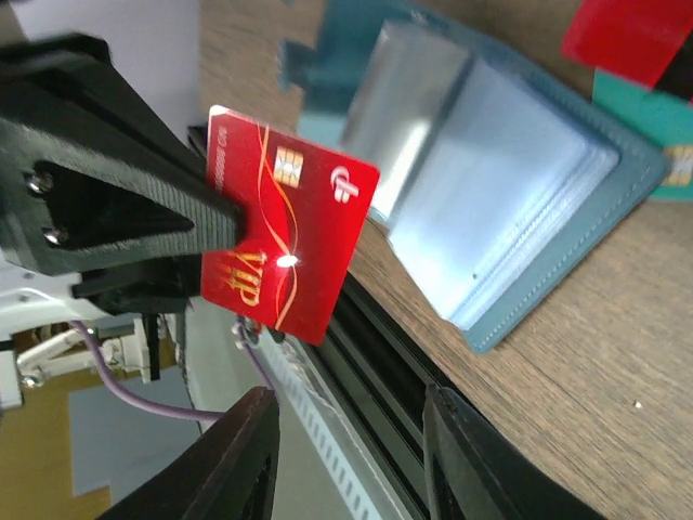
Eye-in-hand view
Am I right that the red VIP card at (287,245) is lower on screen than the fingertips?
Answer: No.
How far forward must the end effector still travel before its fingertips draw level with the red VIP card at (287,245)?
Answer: About 6.4 centimetres.
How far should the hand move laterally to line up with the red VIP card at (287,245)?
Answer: From here, 2.2 centimetres to the left.
